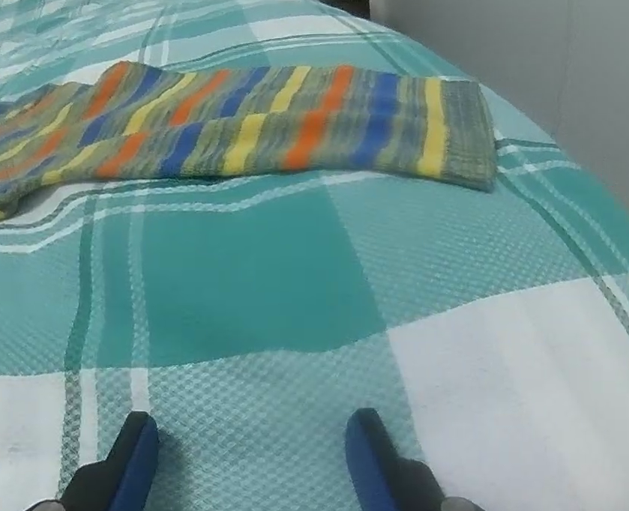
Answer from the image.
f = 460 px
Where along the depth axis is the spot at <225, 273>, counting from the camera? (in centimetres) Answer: 14.5
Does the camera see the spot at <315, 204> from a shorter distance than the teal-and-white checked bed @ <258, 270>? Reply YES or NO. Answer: NO
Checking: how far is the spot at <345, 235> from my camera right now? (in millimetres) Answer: 155
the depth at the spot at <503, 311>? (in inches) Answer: 4.9
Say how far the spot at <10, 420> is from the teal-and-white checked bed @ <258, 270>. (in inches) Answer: 3.5
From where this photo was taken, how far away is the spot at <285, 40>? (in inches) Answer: 12.7
